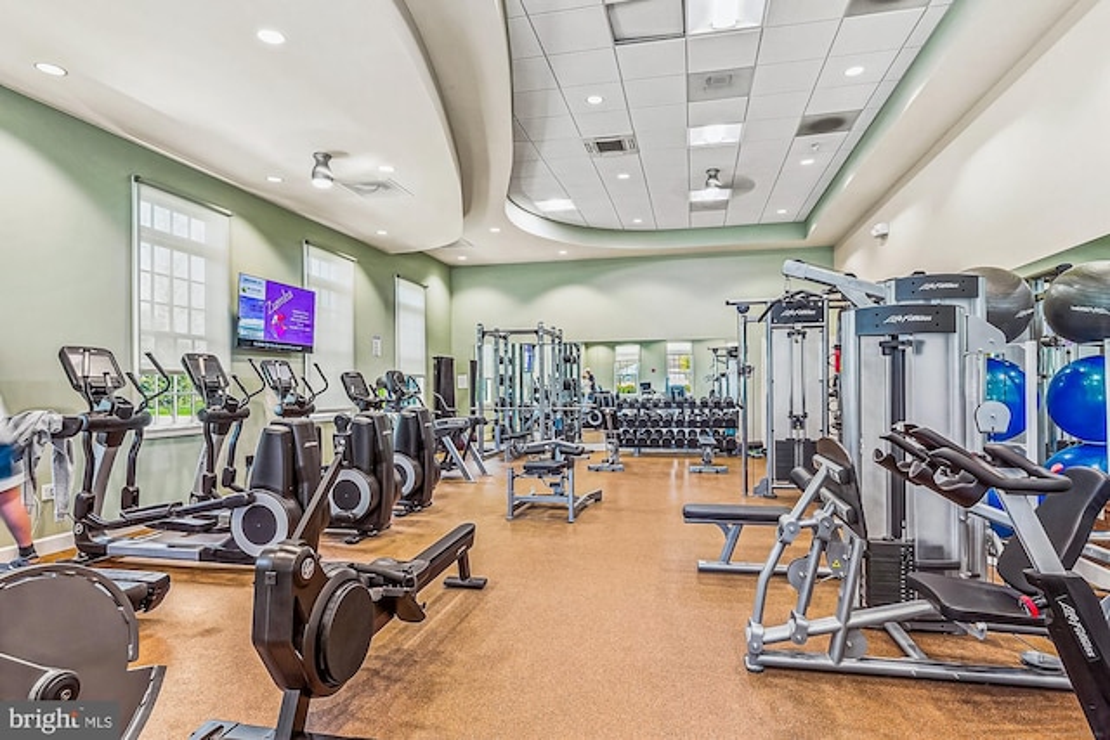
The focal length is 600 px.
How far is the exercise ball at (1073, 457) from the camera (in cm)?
313.3
